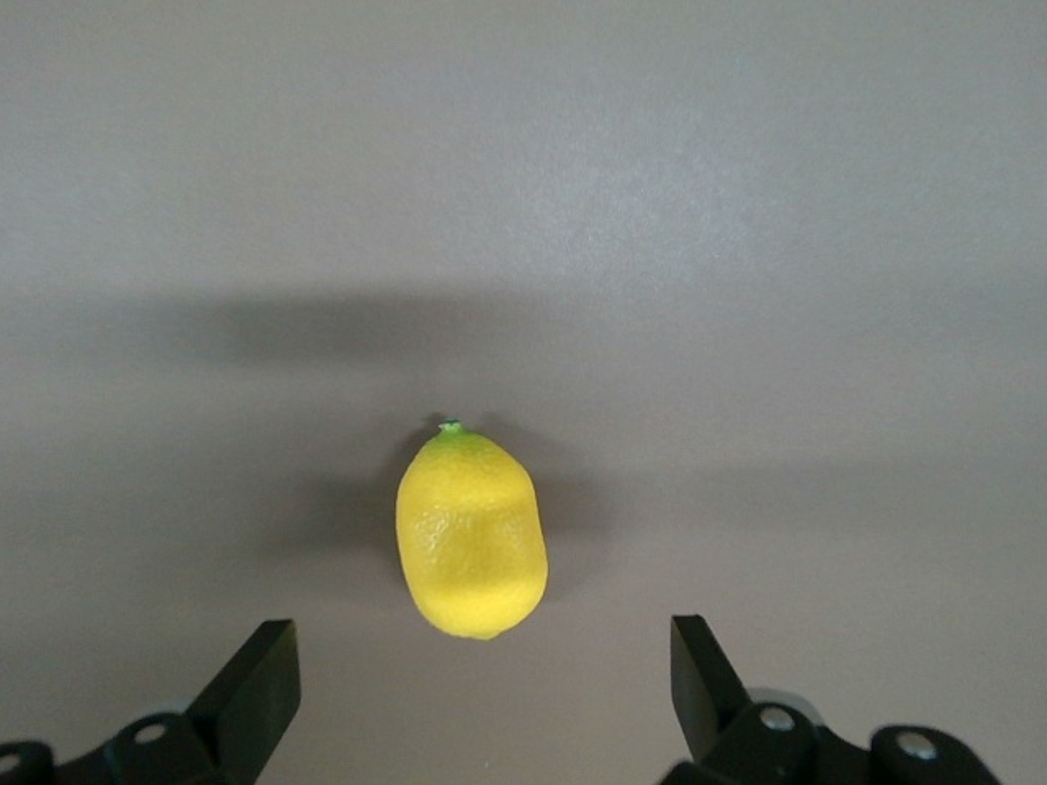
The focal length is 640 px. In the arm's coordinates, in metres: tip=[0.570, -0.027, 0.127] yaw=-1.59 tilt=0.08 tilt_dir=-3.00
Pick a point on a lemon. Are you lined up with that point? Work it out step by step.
Lemon: pixel (470, 543)
Where the gripper would land: (494, 504)
Error right in the picture ≈ -0.010 m
Error up in the picture ≈ -0.013 m
Picture right, in the arm's axes = (cos(yaw), sin(yaw)) = (cos(-1.59), sin(-1.59)) = (-0.019, -1.000)
Picture up, in the arm's axes = (-sin(yaw), cos(yaw)) = (1.000, -0.019)
Move = error right × picture right + error up × picture up = -0.010 × (-0.019, -1.000) + (-0.013) × (1.000, -0.019) = (-0.013, 0.010) m
New position = tip + move = (0.570, -0.027) + (-0.013, 0.010) = (0.557, -0.017) m
Distance to move = √((-0.013)² + 0.010²) = 0.016 m
Lined up (within 0.02 m)? 0.016 < 0.02, so yes
